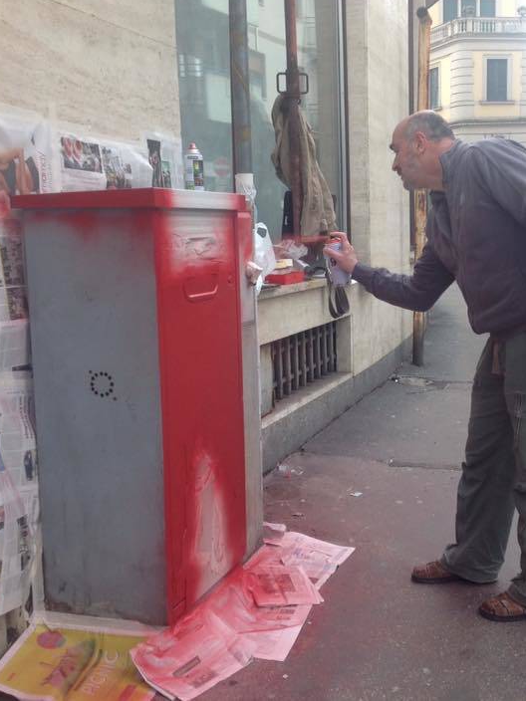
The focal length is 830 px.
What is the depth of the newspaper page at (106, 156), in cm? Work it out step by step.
Edges: (59, 168), (153, 168)
Real span ≈ 35.8 cm
Span in pixels = 153 − 59 = 94 px
Depth = focal length × real span ÷ span in pixels = 830 × 35.8 ÷ 94 = 316.1 cm
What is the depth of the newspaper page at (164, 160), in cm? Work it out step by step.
Edges: (161, 132), (170, 187)
Real span ≈ 24.6 cm
Span in pixels = √((170 − 161)² + (187 − 132)²) = 56 px
Depth = focal length × real span ÷ span in pixels = 830 × 24.6 ÷ 56 = 364.6 cm
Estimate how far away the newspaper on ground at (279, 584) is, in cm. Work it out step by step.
Edges: (246, 588), (313, 585)
Real span ≈ 27.6 cm
Span in pixels = √((313 − 246)² + (588 − 585)²) = 67 px
Depth = focal length × real span ÷ span in pixels = 830 × 27.6 ÷ 67 = 341.9 cm
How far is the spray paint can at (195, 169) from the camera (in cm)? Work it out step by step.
Edges: (194, 142), (195, 189)
Real span ≈ 22.1 cm
Span in pixels = √((195 − 194)² + (189 − 142)²) = 47 px
Depth = focal length × real span ÷ span in pixels = 830 × 22.1 ÷ 47 = 390.3 cm
